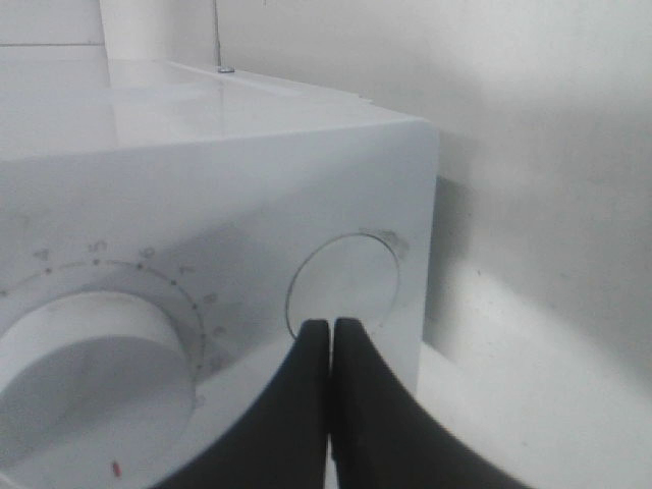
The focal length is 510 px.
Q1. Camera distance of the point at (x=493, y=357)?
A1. 6.2 inches

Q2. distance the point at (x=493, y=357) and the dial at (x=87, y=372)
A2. 4.5 inches

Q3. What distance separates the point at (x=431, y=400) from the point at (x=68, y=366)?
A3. 5.3 inches

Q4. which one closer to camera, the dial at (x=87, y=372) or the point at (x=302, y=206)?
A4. The dial at (x=87, y=372)

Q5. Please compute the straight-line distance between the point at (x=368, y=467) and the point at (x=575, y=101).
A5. 3.8 inches

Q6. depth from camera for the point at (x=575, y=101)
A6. 4.7 inches

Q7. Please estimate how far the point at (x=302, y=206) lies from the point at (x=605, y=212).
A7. 2.7 inches

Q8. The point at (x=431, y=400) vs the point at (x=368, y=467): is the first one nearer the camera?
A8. No

